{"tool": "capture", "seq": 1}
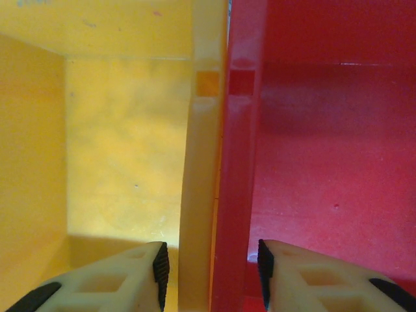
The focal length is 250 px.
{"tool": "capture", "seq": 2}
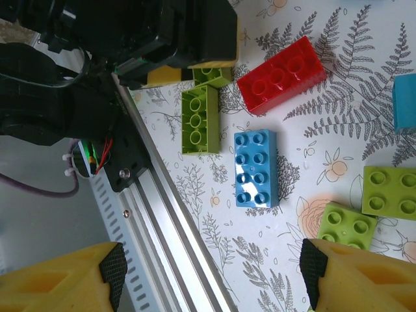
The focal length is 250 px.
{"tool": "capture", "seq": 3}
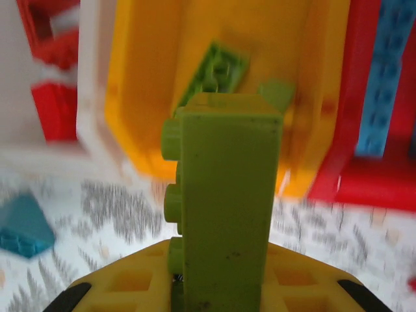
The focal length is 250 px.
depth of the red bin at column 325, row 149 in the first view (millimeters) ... 140
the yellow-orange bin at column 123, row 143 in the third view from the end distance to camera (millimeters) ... 159
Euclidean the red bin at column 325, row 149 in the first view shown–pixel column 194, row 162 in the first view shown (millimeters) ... 94
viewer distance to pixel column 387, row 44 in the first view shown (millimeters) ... 106
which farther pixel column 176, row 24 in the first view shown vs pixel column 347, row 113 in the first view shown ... pixel column 347, row 113 in the first view shown
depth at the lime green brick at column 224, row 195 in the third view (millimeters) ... 52
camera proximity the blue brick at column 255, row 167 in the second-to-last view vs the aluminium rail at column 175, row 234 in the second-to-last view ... blue brick
